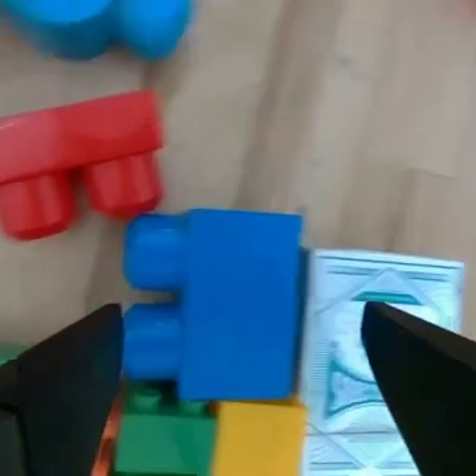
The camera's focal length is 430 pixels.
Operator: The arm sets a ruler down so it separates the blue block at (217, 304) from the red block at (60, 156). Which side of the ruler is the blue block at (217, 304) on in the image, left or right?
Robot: Right.
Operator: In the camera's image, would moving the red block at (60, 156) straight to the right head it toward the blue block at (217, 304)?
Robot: Yes.
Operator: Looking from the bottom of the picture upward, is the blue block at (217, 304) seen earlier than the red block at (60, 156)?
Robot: Yes.
